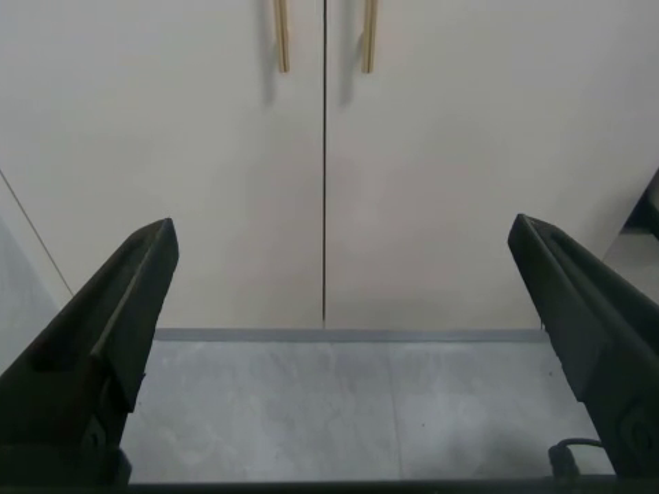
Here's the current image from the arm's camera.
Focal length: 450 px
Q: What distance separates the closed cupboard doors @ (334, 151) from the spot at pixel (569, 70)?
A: 0.248 metres
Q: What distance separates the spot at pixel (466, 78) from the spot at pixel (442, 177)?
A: 0.119 metres
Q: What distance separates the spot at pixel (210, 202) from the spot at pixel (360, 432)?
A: 0.438 metres
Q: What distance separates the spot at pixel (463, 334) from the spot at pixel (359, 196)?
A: 0.413 metres
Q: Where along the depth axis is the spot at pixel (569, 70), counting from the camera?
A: 0.453 metres
